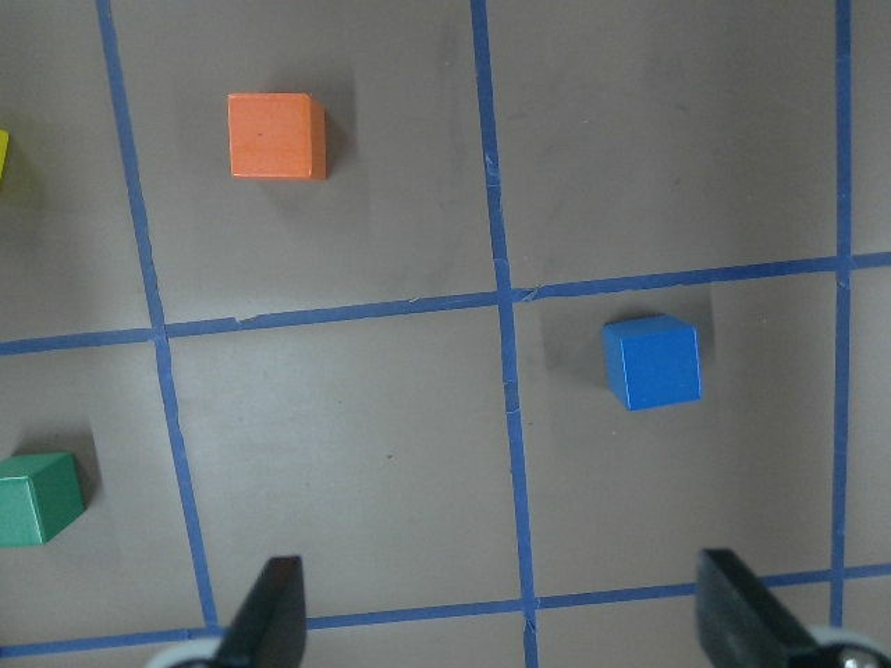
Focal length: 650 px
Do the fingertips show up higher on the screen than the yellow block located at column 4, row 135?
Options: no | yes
no
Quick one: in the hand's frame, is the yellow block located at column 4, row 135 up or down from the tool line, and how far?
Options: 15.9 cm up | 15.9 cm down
15.9 cm up
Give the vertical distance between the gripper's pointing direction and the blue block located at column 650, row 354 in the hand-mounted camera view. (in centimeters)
1.7 cm up
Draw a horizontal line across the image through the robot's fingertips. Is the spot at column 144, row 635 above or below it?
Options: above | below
below
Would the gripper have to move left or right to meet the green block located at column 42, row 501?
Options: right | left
left
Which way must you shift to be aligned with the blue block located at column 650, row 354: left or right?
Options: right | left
right
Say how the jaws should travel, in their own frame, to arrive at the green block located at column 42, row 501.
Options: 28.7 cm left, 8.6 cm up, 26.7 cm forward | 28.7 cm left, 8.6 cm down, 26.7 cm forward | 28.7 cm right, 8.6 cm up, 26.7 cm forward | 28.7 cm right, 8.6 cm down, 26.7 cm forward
28.7 cm left, 8.6 cm down, 26.7 cm forward
